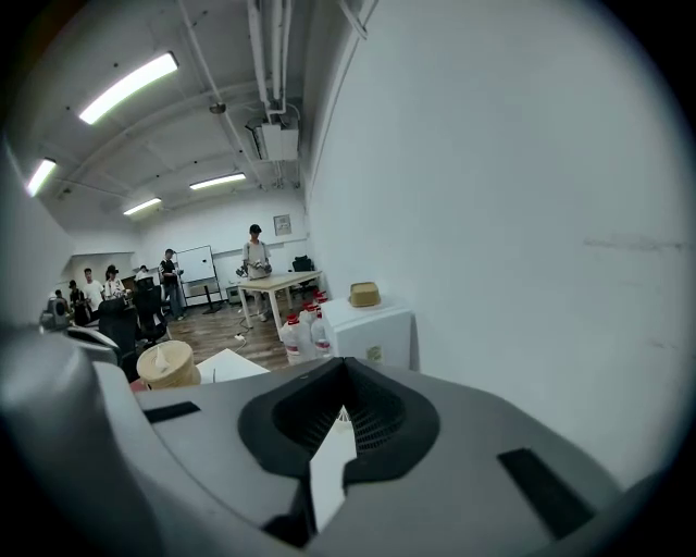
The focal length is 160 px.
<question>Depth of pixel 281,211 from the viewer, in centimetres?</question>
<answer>Pixel 281,211 sits about 463.1 centimetres away.</answer>
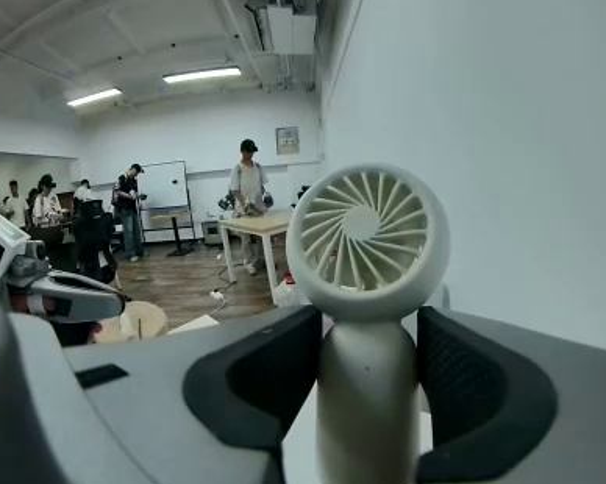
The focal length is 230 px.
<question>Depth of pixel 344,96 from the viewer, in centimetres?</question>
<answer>Pixel 344,96 sits about 175.4 centimetres away.</answer>
